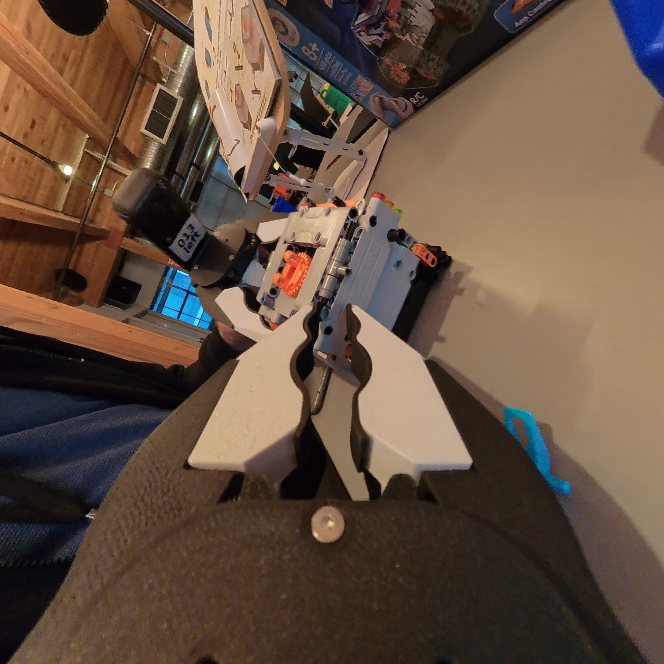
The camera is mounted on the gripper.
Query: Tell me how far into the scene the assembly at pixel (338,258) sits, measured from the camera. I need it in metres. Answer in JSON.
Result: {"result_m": 0.154}
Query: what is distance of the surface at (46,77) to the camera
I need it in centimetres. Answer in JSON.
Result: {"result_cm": 238.6}
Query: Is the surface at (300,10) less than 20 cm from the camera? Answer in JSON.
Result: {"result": false}
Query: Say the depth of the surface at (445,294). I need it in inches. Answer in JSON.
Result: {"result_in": 8.2}
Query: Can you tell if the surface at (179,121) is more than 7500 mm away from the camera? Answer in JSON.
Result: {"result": false}
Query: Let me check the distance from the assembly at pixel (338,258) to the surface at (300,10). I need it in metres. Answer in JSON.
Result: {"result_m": 0.353}
